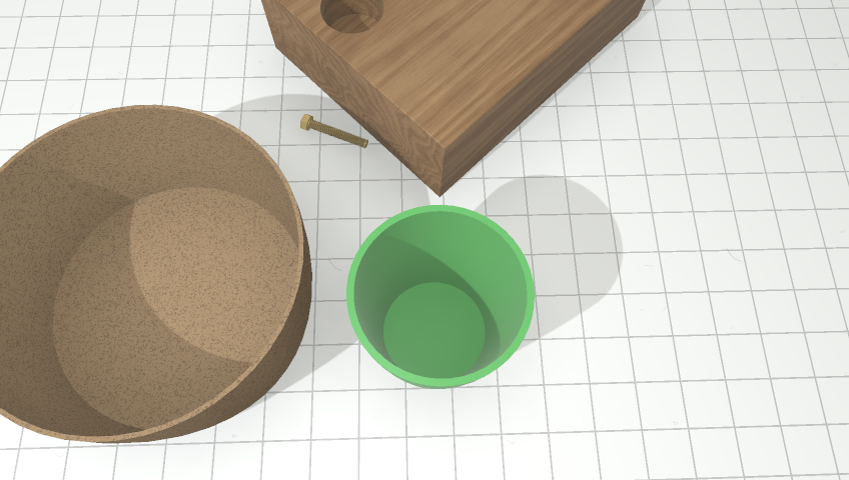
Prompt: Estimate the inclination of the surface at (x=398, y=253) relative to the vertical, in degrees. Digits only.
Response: 7

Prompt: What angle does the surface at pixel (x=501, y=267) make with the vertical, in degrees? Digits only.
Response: 6

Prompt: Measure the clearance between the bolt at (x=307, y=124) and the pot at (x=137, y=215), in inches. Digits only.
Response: 2

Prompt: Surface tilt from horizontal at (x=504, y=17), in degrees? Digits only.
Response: 0

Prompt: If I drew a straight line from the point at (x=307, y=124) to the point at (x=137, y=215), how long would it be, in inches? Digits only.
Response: 4

